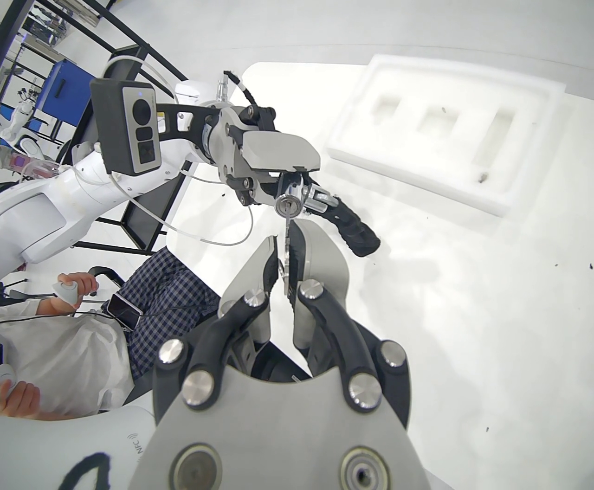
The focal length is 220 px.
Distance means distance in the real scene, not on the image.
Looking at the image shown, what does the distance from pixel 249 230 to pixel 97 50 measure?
15.033 feet

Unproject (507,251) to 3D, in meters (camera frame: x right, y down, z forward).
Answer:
(0.314, 0.024, 0.291)

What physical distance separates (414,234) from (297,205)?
11.64 inches

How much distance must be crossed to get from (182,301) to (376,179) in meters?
0.64

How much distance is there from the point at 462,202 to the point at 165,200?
3.541 ft

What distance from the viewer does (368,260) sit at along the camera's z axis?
1.250ft

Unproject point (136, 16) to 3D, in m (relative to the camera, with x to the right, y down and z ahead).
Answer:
(-2.214, -3.199, 2.902)

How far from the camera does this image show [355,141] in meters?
0.39

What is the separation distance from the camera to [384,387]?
60 mm

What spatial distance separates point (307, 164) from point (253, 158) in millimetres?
38

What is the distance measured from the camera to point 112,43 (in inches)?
113.14

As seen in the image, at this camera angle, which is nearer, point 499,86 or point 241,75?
point 499,86

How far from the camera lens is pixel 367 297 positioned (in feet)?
1.22

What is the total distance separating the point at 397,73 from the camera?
375 mm

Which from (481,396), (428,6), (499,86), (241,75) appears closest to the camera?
(481,396)

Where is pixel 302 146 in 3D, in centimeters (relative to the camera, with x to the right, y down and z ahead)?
(1.0, -6.7, 16.5)

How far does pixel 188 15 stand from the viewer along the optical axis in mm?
2122

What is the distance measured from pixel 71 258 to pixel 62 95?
172.1cm

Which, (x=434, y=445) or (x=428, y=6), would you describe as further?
(x=428, y=6)

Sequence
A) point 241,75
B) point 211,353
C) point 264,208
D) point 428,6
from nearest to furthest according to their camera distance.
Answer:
point 211,353
point 264,208
point 428,6
point 241,75

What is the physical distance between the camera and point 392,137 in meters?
0.37

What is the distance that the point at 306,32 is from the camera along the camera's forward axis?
1.28m

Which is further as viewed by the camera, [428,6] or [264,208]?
[428,6]
